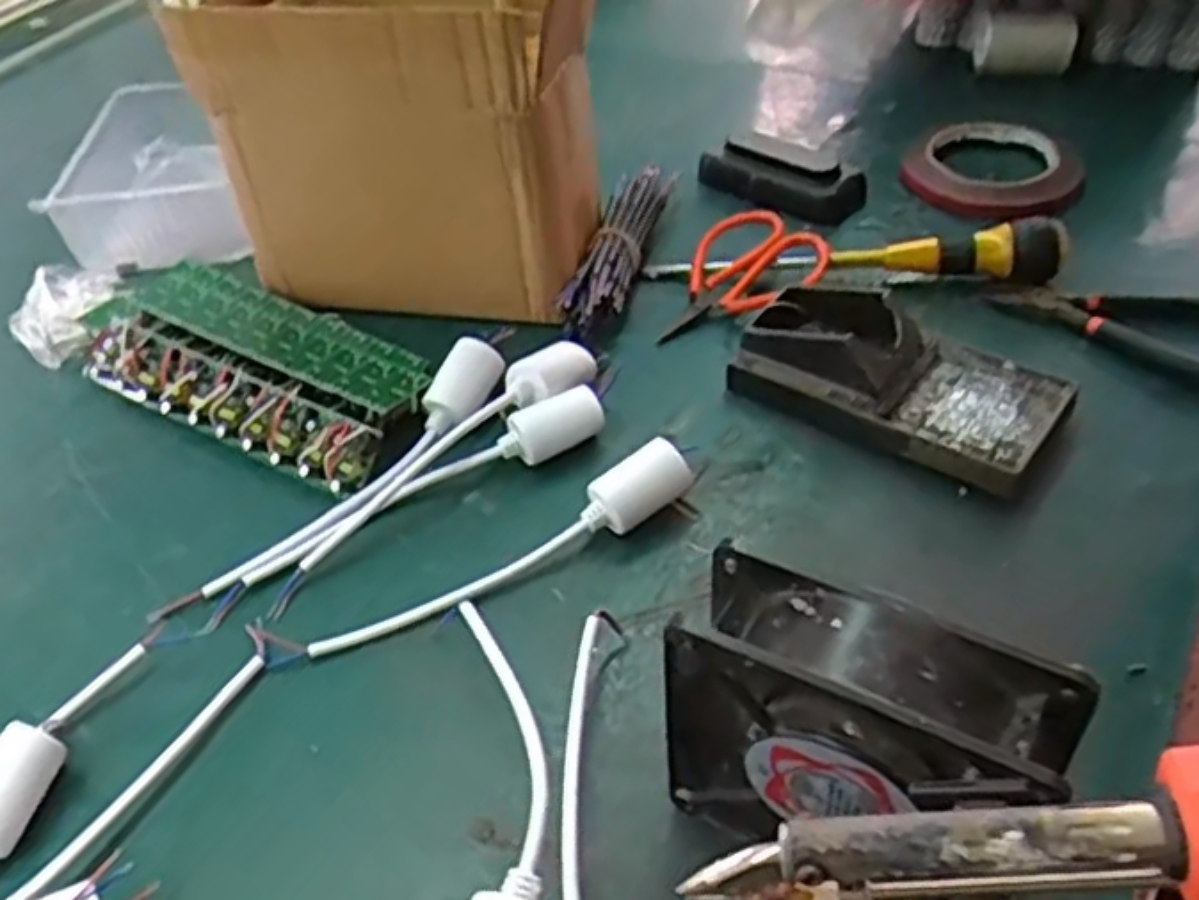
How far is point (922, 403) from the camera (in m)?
0.508
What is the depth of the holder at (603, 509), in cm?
47.0
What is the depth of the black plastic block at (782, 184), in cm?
68.4
